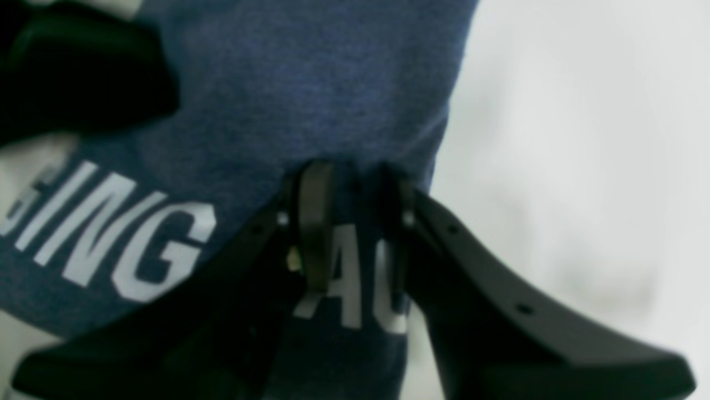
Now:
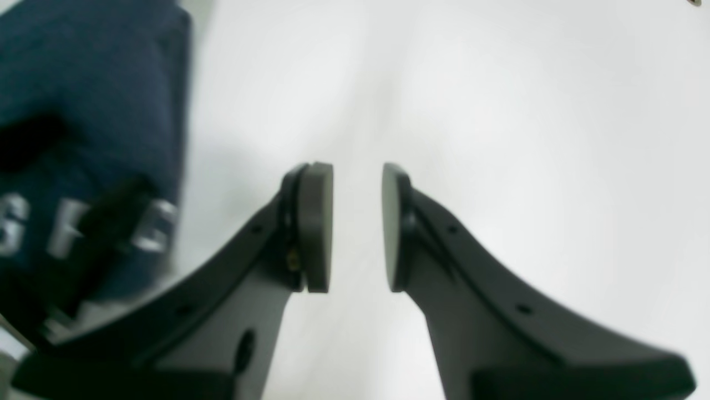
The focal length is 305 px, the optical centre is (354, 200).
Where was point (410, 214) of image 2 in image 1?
on the gripper
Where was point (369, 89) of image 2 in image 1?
[637, 21]
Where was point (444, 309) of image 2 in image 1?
on the gripper
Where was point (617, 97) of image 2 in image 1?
out of view
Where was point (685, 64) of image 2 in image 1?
out of view
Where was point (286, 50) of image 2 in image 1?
out of view
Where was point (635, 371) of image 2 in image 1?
on the gripper
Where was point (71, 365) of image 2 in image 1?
on the gripper
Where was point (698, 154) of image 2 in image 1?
out of view
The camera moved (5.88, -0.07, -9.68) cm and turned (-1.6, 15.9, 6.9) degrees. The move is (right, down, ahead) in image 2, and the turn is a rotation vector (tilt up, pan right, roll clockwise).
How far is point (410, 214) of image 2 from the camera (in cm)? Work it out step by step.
Same point in image 1: it moves with the camera, so can't triangulate
Depth by eye ≈ 8.9 cm
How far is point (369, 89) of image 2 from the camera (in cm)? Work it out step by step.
Same point in image 1: (637, 21)
Lens distortion: small
Without the rotation = (637, 21) rotated by (1.6, -15.9, -6.9) degrees = (494, 18)
Disparity in x = 494 − 369 = 125 px
Pixels from centre = 494 − 354 = 140 px
Depth = (focal length × move right − pixels from centre × move ahead) / disparity = (305 × 5.88 − 140 × (-9.68)) / 125 = (1793.4 − (-1355.2)) / 125 = 3148.6 / 125 = 25.2 cm
